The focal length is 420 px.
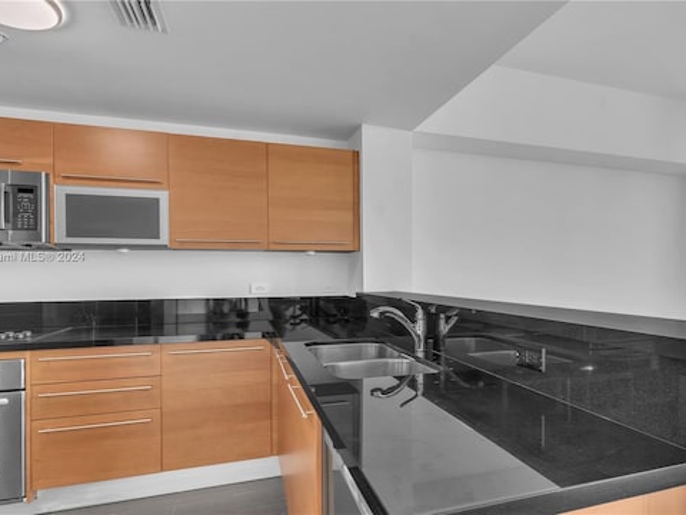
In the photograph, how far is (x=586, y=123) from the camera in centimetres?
319

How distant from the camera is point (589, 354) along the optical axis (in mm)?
997

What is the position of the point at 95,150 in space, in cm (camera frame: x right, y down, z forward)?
(-142, -61, 247)

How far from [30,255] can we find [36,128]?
779mm

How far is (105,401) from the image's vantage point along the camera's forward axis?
2.23 meters

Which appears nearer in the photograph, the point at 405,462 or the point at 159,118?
the point at 405,462

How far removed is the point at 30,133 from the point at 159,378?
152cm

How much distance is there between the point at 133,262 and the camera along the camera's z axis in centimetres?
279

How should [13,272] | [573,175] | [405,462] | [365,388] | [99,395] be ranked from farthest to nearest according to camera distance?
[573,175]
[13,272]
[99,395]
[365,388]
[405,462]

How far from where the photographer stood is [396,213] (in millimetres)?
2921

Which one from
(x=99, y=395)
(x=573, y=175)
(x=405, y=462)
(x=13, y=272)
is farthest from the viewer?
(x=573, y=175)

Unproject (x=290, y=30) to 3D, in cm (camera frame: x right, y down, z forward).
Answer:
(-21, -93, 173)

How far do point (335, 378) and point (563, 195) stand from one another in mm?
3195

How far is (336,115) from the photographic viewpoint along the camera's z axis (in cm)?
266

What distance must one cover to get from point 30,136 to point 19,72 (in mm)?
388

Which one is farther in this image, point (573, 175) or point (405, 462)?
point (573, 175)

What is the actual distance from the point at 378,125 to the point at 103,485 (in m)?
2.69

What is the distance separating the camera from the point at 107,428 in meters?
2.23

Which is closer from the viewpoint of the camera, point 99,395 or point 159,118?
point 99,395

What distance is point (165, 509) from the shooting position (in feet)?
7.33

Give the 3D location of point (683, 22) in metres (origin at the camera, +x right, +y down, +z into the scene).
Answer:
(2.00, -1.38, 2.38)

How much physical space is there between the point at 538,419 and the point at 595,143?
9.92 ft

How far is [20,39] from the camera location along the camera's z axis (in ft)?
5.90
